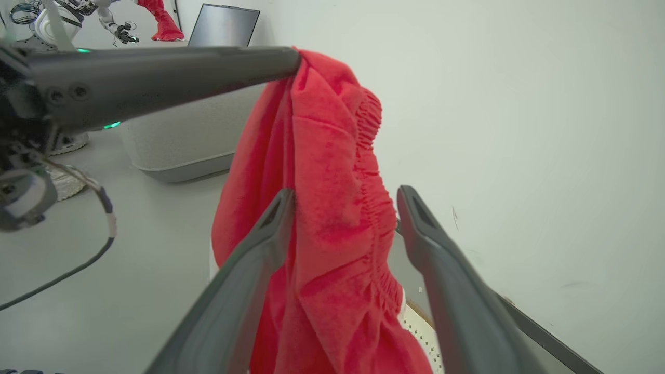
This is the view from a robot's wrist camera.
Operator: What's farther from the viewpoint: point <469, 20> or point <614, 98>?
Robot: point <469, 20>
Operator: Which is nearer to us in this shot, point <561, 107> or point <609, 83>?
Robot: point <609, 83>
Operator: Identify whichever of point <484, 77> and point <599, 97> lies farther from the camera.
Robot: point <484, 77>
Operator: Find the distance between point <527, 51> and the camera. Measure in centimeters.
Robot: 33.2
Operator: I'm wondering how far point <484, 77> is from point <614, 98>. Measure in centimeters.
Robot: 15.4
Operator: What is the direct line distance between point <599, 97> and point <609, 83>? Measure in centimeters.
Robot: 1.8
